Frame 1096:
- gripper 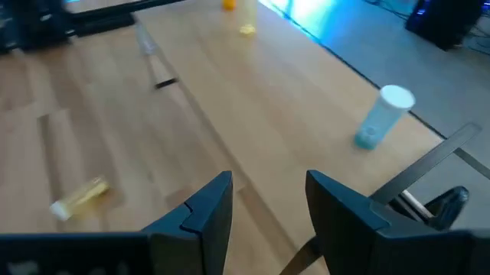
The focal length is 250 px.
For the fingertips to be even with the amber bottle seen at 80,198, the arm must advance 0.191 m.
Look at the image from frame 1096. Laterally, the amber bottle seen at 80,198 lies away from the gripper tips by 0.245 m left.
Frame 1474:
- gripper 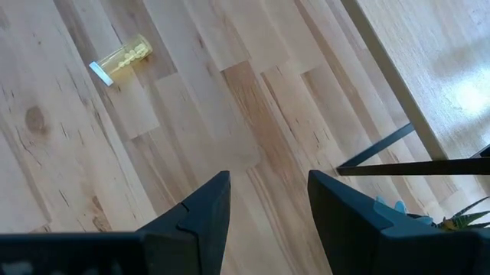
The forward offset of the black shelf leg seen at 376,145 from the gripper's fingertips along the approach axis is 0.198 m.
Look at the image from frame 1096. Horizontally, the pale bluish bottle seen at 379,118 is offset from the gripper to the right.
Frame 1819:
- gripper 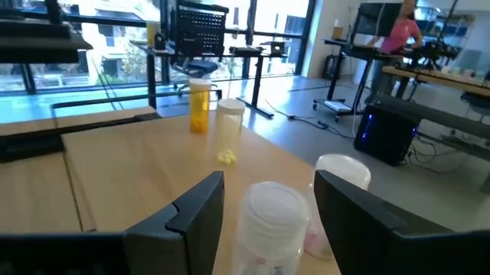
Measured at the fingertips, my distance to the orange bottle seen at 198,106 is 0.197 m.
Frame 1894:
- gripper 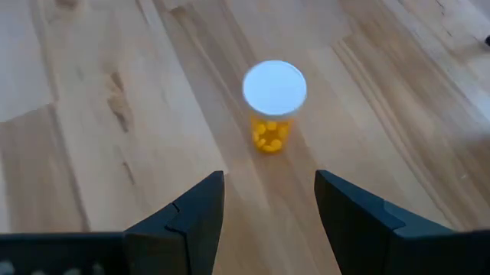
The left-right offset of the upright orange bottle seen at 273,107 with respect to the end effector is 0.001 m left.
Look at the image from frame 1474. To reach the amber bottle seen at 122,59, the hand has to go left.
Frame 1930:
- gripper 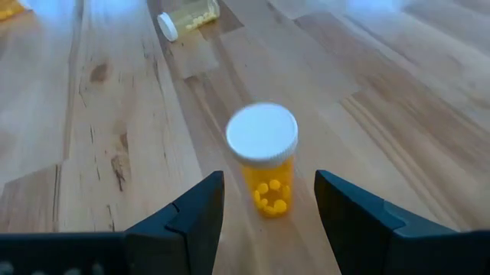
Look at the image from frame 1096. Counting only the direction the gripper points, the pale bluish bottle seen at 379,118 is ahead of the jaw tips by 0.106 m.
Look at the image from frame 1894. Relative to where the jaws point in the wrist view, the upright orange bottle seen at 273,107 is 0.032 m up.
